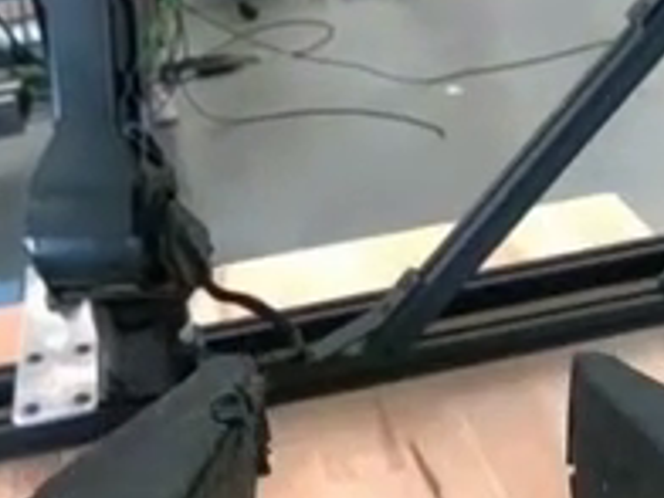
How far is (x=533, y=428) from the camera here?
24.45 inches

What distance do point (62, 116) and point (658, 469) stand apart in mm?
514

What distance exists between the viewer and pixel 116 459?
0.080 metres

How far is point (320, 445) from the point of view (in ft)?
2.061

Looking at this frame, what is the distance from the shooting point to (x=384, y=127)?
2.967 metres

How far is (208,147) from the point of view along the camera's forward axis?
298.5cm

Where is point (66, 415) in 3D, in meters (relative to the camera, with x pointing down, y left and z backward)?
(0.097, 0.156, -0.644)

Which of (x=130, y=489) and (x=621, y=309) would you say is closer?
(x=130, y=489)

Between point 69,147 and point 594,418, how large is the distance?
0.500 m

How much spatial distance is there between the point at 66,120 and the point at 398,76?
2776 millimetres

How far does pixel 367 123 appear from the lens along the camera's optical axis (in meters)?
3.002

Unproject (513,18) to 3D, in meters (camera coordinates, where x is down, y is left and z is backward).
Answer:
(-0.759, -0.595, -3.592)

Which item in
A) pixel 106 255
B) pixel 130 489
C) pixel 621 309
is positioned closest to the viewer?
pixel 130 489

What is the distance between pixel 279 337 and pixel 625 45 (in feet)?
0.896

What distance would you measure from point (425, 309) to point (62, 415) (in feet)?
0.730

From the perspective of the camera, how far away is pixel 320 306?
71.3 cm

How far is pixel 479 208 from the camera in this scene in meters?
0.648

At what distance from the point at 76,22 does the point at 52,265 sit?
129 mm

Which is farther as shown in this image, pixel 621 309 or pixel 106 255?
pixel 621 309

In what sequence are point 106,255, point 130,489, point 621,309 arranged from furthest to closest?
1. point 621,309
2. point 106,255
3. point 130,489

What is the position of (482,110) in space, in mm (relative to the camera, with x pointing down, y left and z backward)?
(-379, -409, -2983)

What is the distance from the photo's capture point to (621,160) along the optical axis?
7.793ft
